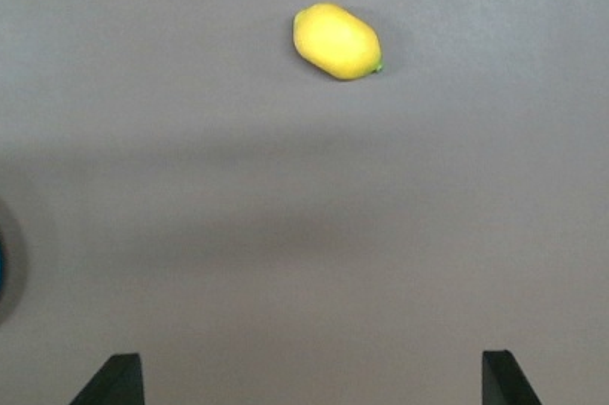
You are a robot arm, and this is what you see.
How far is it from the fingertips to the lemon, in inches? Just the number.
15.6
